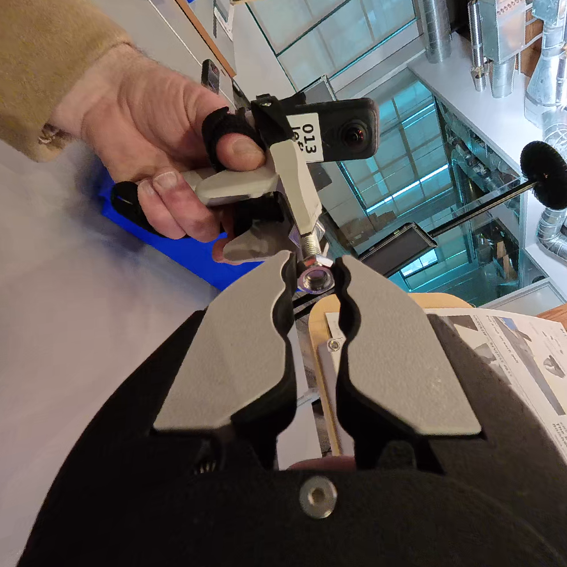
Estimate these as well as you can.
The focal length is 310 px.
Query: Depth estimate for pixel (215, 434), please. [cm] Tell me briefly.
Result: The range from the camera to pixel (215, 434) is 6.6 cm.
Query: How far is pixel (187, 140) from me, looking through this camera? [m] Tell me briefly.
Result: Along the camera's viewing axis, pixel (187, 140) is 0.209 m out.
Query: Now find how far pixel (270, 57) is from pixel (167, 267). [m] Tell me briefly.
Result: From pixel (167, 267) to pixel (270, 57) it is 5.128 m.
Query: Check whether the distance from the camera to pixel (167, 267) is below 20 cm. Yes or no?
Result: no
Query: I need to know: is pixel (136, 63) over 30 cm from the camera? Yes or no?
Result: no
